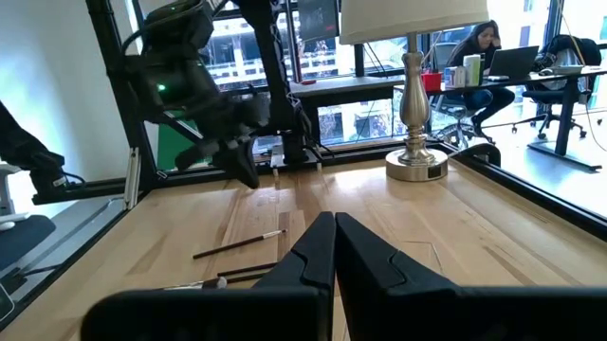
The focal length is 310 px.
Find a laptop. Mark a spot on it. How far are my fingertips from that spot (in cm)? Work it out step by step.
Where the fingertips would meet: at (339, 223), depth ≈ 10.9 cm
Laptop: at (513, 61), depth ≈ 259.1 cm
Ahead = object depth − fingertip depth = 259.1 − 10.9 = 248.2 cm
Right of the fingertips ≈ 172.2 cm
Down from the fingertips ≈ -95.7 cm
Distance = √(ahead² + right² + down²) = √(248.2² + 172.2² + (-95.7)²) = 316.9 cm
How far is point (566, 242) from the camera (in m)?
0.386
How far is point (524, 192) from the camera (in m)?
0.509
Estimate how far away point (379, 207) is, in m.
0.531
